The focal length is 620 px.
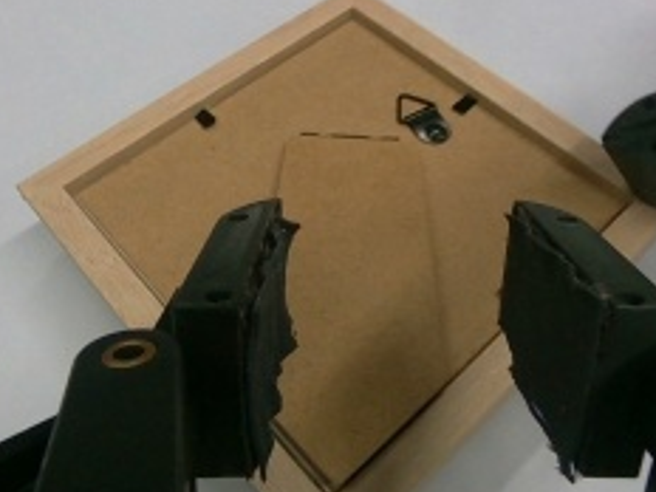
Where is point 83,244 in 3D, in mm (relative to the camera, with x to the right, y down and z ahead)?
(-59, 0, 150)

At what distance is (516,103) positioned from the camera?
0.554 ft

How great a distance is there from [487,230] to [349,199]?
35 mm

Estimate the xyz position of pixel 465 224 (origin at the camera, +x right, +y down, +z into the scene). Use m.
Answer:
(0.034, -0.005, 0.152)

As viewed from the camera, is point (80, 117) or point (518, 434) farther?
point (80, 117)

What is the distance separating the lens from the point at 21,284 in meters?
0.180

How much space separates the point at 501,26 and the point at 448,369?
0.157 metres

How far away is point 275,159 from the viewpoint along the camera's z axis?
0.167 m

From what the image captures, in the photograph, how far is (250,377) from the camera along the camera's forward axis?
0.252ft

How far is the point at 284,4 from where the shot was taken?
24.1cm

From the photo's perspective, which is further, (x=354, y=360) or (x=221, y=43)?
(x=221, y=43)

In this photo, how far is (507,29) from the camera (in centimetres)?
22.9

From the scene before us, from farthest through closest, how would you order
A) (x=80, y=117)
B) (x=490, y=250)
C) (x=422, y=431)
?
(x=80, y=117) → (x=490, y=250) → (x=422, y=431)

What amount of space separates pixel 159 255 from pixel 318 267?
0.138 ft

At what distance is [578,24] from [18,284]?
215 mm

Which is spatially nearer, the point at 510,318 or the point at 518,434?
the point at 510,318

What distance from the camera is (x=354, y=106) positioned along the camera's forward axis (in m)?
0.175

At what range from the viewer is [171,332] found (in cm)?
7.5

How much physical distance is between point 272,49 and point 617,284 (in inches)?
5.42

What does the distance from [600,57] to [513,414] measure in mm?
139

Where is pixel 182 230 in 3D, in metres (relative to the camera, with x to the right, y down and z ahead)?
(-0.037, -0.004, 0.156)

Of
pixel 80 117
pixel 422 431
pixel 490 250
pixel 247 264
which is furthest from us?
pixel 80 117

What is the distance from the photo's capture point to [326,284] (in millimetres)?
134
